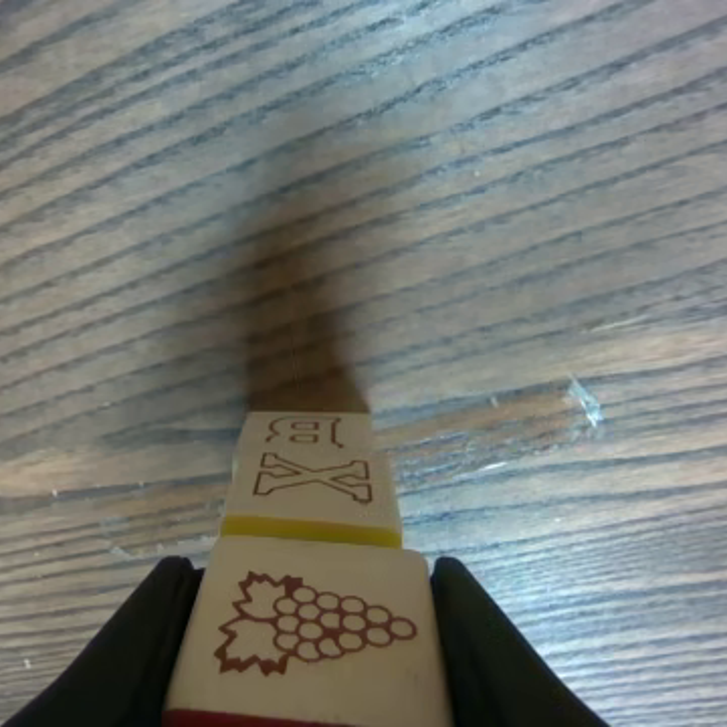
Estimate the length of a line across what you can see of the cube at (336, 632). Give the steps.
True span ≈ 3.0 cm
Opposite edges: (186, 632), (435, 632)
Span in the image = 435 - 186 = 249 px
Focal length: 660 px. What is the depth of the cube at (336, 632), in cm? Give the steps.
Distance from the camera = focal length · true span / span in the image = 660 · 3.0 / 249 = 8.0 cm
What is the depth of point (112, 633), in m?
0.07
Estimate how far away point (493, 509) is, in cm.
16.8
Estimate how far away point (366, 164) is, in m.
0.15
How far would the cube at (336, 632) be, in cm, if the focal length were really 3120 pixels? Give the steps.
Distance from the camera = focal length · true span / span in the image = 3120 · 3.0 / 249 = 37.6 cm
